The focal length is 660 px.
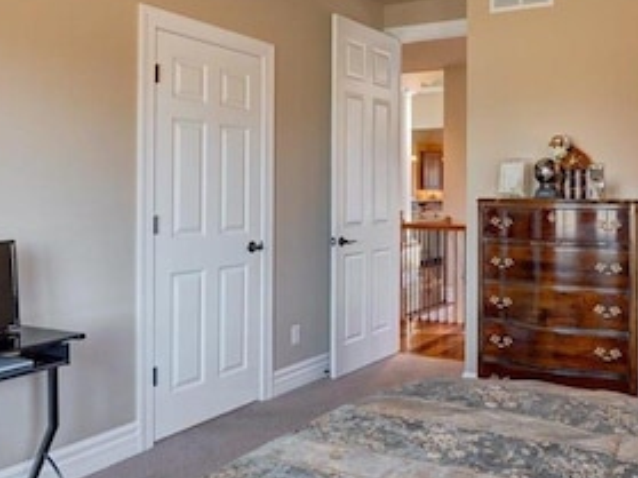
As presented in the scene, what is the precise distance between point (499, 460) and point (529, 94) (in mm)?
2906

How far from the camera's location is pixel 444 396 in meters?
2.06

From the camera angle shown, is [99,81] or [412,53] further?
[412,53]

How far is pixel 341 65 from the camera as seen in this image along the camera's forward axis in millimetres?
4491

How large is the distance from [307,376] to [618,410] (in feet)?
9.63

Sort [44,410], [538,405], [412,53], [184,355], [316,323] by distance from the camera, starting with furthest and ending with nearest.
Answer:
1. [412,53]
2. [316,323]
3. [184,355]
4. [44,410]
5. [538,405]

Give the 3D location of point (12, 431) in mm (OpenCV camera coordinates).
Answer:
(-1227, 783, 3088)

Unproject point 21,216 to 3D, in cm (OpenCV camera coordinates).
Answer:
(-120, -11, 304)

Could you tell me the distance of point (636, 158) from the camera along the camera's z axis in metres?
3.55

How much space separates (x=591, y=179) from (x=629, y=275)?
0.72m

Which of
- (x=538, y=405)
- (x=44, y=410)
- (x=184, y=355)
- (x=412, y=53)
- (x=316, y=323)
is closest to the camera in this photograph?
(x=538, y=405)

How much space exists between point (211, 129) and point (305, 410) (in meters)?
1.70

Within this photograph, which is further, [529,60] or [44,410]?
[529,60]

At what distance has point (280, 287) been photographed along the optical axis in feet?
14.3

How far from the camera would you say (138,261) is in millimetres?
3508

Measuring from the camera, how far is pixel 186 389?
3801mm

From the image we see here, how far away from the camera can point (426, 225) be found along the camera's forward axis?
6508 mm

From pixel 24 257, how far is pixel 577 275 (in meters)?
2.53

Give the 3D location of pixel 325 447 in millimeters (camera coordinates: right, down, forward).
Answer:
(30, 504, 1676)

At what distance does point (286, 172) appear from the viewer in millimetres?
4358

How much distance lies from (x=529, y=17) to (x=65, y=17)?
2.54 m

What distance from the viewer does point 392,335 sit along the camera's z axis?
5211 mm

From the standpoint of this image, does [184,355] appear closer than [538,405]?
No
